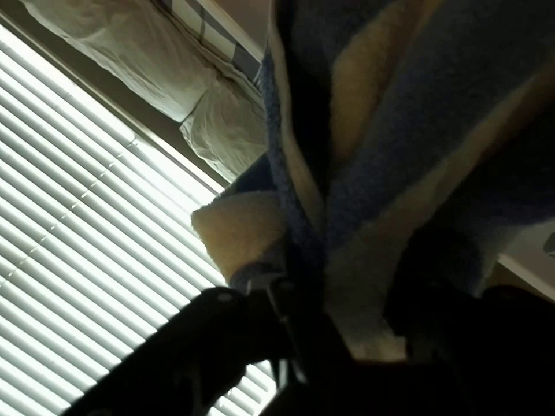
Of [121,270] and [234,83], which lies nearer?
[234,83]

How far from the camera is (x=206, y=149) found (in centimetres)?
119.5

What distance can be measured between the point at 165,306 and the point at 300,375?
134.5 cm

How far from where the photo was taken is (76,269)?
1.274 meters

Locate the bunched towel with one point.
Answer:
(380, 155)

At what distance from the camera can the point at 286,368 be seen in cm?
10.6

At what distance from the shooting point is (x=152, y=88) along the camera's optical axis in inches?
43.69

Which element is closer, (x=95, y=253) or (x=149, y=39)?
(x=149, y=39)

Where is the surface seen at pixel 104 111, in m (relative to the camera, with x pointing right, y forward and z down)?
(-0.568, 1.370, -0.316)

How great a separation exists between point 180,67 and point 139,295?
2.379 feet

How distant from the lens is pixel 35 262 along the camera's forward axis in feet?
4.067

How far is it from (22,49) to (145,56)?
59.7 centimetres

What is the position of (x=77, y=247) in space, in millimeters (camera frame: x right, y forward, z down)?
(-618, 1284, 122)

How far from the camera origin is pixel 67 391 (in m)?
1.218

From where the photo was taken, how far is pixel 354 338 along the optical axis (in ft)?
0.471

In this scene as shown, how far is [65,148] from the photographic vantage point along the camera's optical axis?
1.312 metres

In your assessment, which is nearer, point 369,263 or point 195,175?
point 369,263

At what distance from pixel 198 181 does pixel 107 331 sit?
55.9cm
